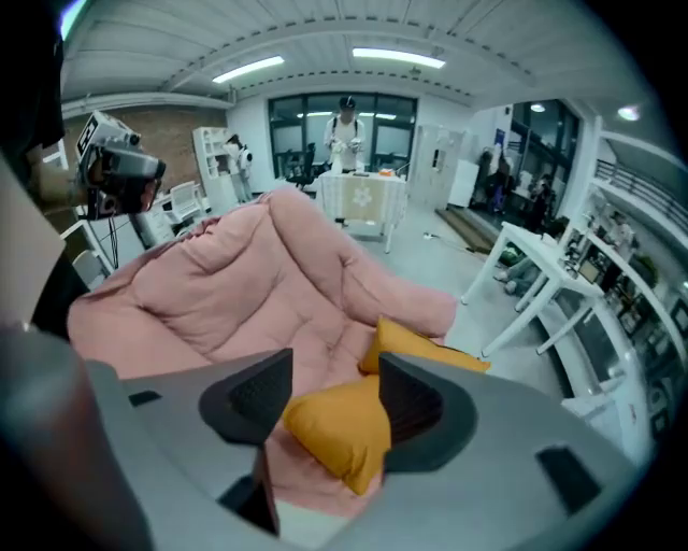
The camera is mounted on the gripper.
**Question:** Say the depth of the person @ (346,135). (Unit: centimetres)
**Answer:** About 146.5 cm

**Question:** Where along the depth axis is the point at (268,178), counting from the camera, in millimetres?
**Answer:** About 3462 mm

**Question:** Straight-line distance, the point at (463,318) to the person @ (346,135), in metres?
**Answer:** About 2.137 m

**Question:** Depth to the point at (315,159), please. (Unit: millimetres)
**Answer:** About 3315 mm

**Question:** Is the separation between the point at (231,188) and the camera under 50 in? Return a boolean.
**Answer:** False

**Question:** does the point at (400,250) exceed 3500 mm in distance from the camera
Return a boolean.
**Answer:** False

